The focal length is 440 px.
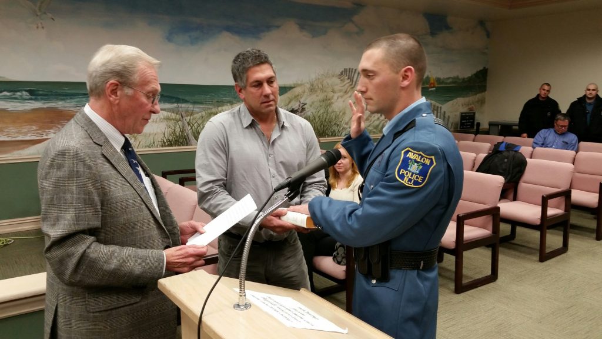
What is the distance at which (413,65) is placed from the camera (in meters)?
1.36

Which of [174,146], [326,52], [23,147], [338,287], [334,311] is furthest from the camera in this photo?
[326,52]

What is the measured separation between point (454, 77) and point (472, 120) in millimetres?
1087

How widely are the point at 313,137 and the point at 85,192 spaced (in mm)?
1107

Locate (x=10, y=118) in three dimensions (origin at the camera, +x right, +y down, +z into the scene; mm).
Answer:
(-3333, -583, 5008)

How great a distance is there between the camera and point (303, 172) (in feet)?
3.78

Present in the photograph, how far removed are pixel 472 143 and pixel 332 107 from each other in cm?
238

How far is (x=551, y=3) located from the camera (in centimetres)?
800

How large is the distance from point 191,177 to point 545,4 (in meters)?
7.30

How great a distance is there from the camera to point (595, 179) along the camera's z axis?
5.05 meters

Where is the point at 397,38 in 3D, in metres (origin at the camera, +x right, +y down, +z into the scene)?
(0.30, -0.40, 1.35)

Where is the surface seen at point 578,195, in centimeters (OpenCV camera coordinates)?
(316, 30, 498)

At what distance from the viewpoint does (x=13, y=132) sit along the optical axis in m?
5.03

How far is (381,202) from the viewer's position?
1.25 m

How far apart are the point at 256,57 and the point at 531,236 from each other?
170 inches

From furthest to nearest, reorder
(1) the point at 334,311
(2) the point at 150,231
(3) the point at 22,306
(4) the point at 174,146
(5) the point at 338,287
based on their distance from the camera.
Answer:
(4) the point at 174,146 → (5) the point at 338,287 → (3) the point at 22,306 → (2) the point at 150,231 → (1) the point at 334,311

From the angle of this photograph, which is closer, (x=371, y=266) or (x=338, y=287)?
(x=371, y=266)

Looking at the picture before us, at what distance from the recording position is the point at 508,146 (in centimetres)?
523

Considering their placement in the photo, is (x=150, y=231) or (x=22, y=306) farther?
(x=22, y=306)

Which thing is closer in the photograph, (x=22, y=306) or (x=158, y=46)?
(x=22, y=306)

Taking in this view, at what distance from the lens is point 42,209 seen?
1226 mm

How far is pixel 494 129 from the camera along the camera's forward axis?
957 cm

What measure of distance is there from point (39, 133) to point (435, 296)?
5.20 metres
